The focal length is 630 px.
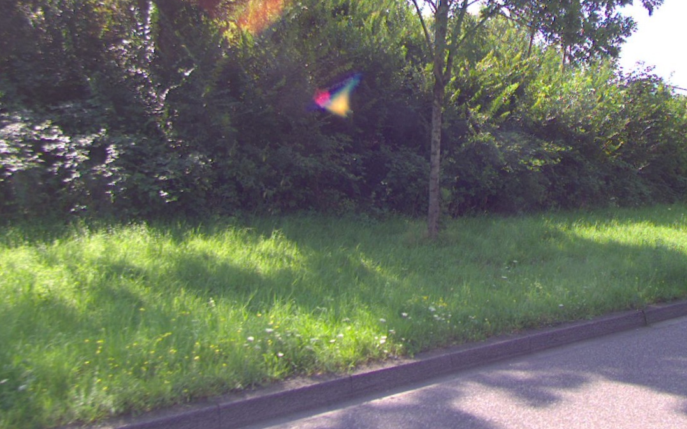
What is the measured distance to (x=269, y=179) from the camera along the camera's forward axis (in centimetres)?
1235

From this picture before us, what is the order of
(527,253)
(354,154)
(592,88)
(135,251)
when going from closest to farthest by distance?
(135,251) < (527,253) < (354,154) < (592,88)

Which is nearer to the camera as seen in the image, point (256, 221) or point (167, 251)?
point (167, 251)

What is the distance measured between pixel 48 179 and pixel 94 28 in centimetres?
456

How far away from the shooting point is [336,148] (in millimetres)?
15406

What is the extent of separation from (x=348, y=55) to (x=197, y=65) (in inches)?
136

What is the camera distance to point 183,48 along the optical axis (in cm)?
1242

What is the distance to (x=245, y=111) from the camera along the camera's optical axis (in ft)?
41.6

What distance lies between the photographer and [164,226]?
1029 cm

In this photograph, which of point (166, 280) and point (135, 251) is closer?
point (166, 280)

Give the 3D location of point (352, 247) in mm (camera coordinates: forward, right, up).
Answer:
(9515, 149, -467)

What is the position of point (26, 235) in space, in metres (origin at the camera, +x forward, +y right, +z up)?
(8.88, -4.25, -0.26)

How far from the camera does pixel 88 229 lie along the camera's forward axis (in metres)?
9.48

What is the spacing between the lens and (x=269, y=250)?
8852 mm

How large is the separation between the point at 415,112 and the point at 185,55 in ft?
18.9

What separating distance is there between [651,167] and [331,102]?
42.6ft

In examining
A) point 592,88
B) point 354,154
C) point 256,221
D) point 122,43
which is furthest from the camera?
point 592,88

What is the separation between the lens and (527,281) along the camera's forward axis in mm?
7414

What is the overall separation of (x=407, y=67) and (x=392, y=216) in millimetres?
3669

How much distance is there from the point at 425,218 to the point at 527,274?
3.00 meters

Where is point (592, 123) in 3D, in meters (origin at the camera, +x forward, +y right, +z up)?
(16.92, 6.89, 2.40)

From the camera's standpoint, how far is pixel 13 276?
6242mm

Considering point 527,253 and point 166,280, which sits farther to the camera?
point 527,253
